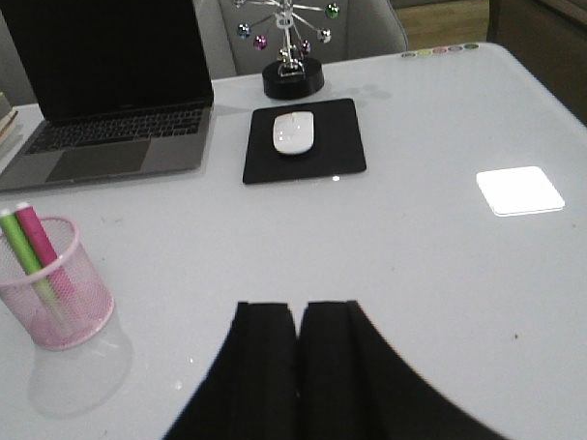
i need the depth for the lime green pen at 19,244
(Unit: inches) 16.0 inches
Please compare the pink holder at 48,286 and the spot at 241,337 and say which is nearer to the camera. the spot at 241,337
Is the magenta pen at 39,242 more than 20 inches from where the picture was taken? no
Taking depth into account, what's the distance between the pink holder at 48,286 and the lime green pen at 19,244? (Unit: inches) 1.7 inches
Out of the spot at 488,341 and the spot at 316,181, which is closer in? the spot at 488,341
how far away is the spot at 580,238 from the camera in this shot
(Unit: inches) 18.9 inches
Is the spot at 196,39 less than 10 inches from the camera? no
